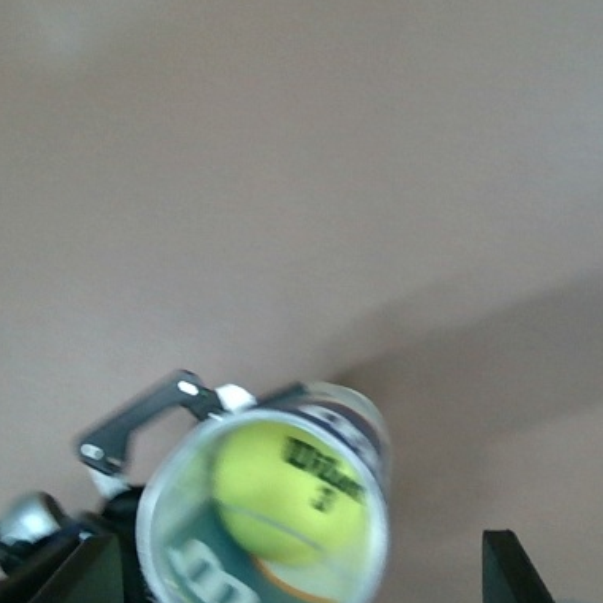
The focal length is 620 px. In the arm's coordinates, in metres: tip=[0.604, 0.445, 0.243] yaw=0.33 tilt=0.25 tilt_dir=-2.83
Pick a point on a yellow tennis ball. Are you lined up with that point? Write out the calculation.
Yellow tennis ball: at (289, 491)
Spot straight below the gripper: (344, 480)
Error right in the picture: about -0.020 m
Error up in the picture: about -0.006 m
Picture right, in the arm's axes = (cos(yaw), sin(yaw)) = (cos(0.33), sin(0.33)) = (0.946, 0.324)
Picture up, in the arm's axes = (-sin(yaw), cos(yaw)) = (-0.324, 0.946)
Move = error right * picture right + error up * picture up = -0.020 * (0.946, 0.324) + (-0.006) * (-0.324, 0.946) = (-0.017, -0.012) m
New position = tip + move = (0.604, 0.445) + (-0.017, -0.012) = (0.587, 0.433) m
Length of the move = sqrt((-0.017)^2 + (-0.012)^2) = 0.021 m
Lined up (within 0.02 m)? 0.021 >= 0.02, so no
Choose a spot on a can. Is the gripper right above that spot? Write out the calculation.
Can: at (253, 548)
Spot straight below the gripper: (344, 480)
Error right in the picture: about -0.034 m
Error up in the picture: about -0.028 m
Picture right, in the arm's axes = (cos(yaw), sin(yaw)) = (cos(0.33), sin(0.33)) = (0.946, 0.324)
Picture up, in the arm's axes = (-sin(yaw), cos(yaw)) = (-0.324, 0.946)
Move = error right * picture right + error up * picture up = -0.034 * (0.946, 0.324) + (-0.028) * (-0.324, 0.946) = (-0.023, -0.038) m
New position = tip + move = (0.604, 0.445) + (-0.023, -0.038) = (0.581, 0.407) m
Length of the move = sqrt((-0.023)^2 + (-0.038)^2) = 0.044 m
Lined up (within 0.02 m)? 0.044 >= 0.02, so no
